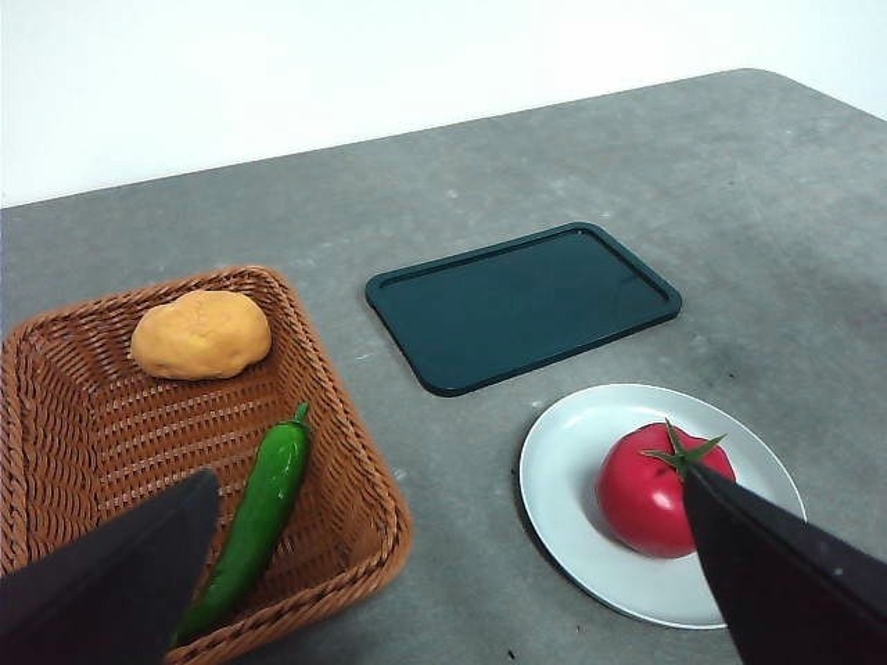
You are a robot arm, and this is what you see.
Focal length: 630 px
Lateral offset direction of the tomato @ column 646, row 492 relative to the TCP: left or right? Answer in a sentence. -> The answer is right.
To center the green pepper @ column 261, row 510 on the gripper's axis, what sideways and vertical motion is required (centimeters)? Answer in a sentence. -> Jog 11.4cm to the left and 15.6cm down.
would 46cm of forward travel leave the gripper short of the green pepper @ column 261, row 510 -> no
